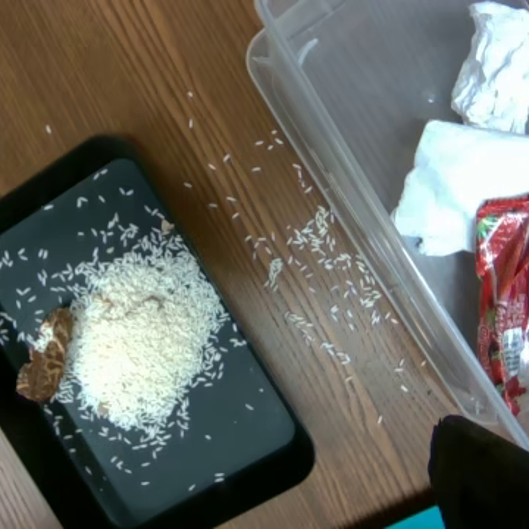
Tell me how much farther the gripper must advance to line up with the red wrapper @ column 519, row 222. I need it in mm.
roughly 209 mm
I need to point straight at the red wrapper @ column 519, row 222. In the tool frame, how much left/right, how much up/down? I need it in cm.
right 19.7 cm, down 3.4 cm
